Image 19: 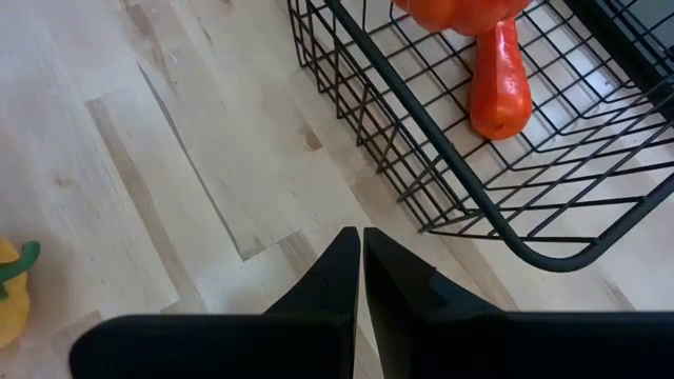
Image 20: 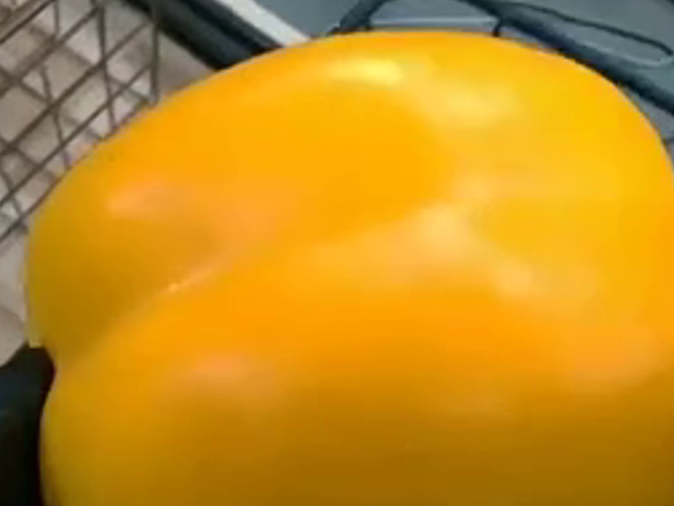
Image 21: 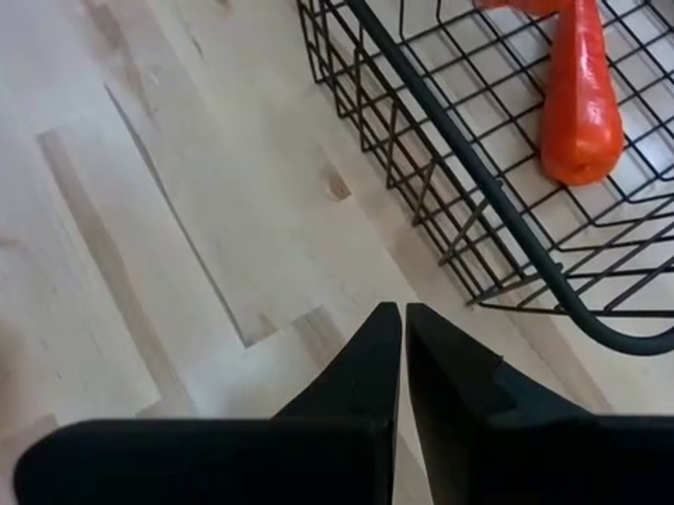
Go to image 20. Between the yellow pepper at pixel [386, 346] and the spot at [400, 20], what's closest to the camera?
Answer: yellow pepper at pixel [386, 346]
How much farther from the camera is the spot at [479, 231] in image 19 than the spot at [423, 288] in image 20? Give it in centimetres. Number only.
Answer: 16.2
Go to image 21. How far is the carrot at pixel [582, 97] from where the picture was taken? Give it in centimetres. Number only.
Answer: 23.2
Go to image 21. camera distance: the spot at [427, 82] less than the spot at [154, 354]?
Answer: no
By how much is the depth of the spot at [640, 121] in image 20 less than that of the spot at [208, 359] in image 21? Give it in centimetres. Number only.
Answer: 12.3
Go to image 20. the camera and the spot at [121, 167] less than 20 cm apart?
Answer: yes
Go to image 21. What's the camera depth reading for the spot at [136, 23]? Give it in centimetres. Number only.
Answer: 27.7
